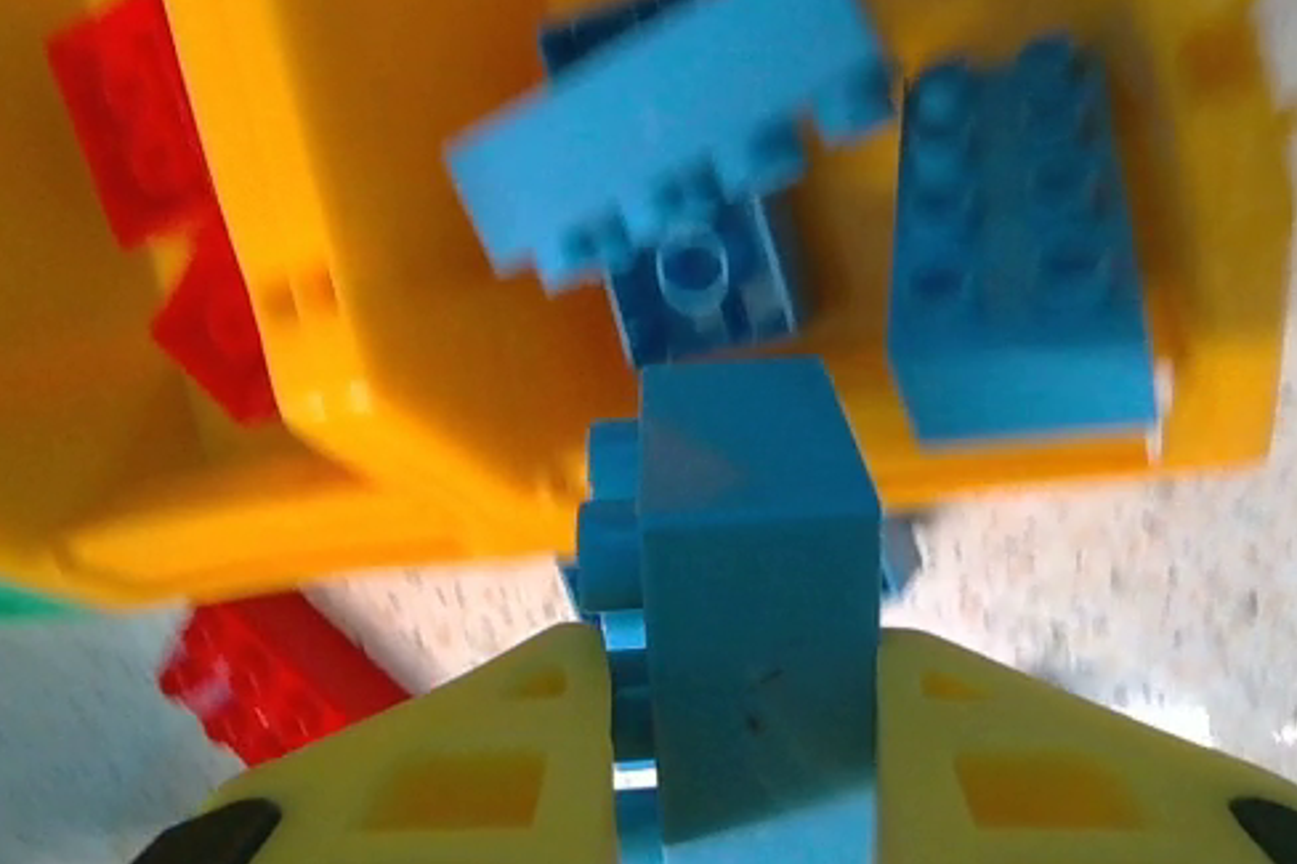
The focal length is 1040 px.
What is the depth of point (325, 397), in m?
0.14
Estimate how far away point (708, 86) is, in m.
0.14
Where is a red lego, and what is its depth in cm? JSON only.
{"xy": [269, 676], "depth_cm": 23.9}
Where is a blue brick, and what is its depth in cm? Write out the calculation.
Position in the image: (1013, 301)
Opposite edges: (893, 266), (1132, 227)
Apparent size = sqrt((1132 - 893)^2 + (266 - 227)^2) = 242 px
Physical size ≈ 3.0 cm
Distance from the camera = focal length * physical size / apparent size = 1040 * 3.0 / 242 = 12.9 cm
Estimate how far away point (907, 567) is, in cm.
18.7
